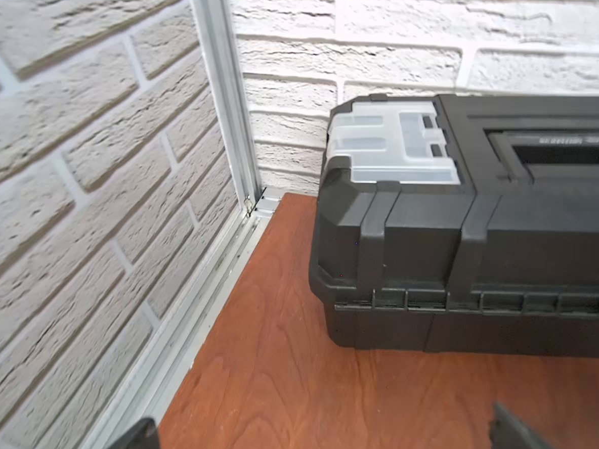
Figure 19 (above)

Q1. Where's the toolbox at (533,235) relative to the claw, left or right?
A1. right

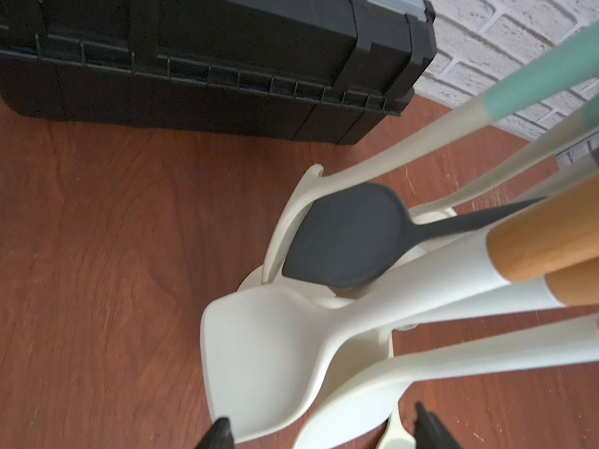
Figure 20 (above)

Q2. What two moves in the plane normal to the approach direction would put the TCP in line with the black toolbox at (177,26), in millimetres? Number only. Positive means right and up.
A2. [-115, 103]

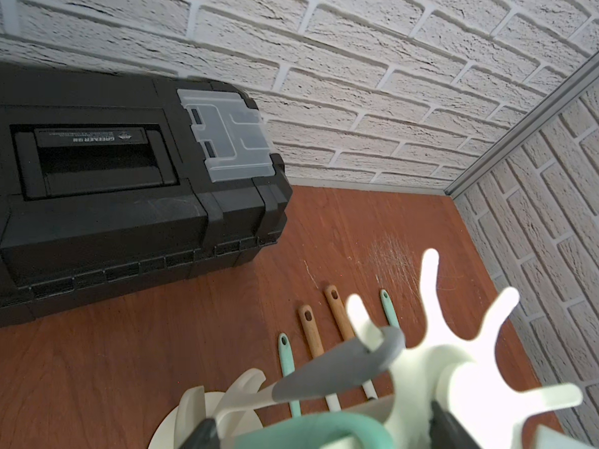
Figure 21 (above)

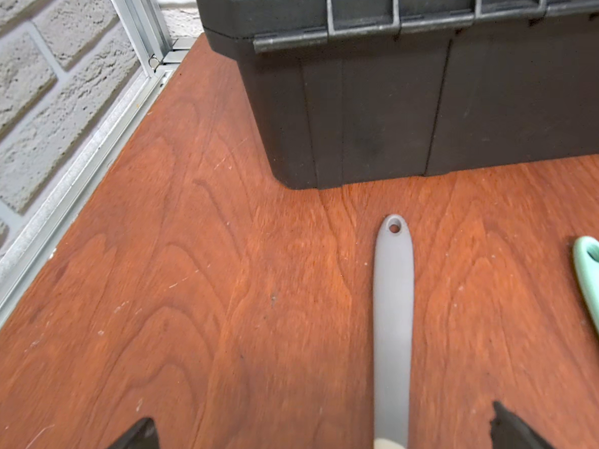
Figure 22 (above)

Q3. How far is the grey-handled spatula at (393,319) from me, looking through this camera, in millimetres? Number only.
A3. 162

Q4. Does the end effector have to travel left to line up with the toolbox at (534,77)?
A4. no

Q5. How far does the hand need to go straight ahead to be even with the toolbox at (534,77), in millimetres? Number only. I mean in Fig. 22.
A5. 116

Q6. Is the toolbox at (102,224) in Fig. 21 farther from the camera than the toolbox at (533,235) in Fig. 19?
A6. yes

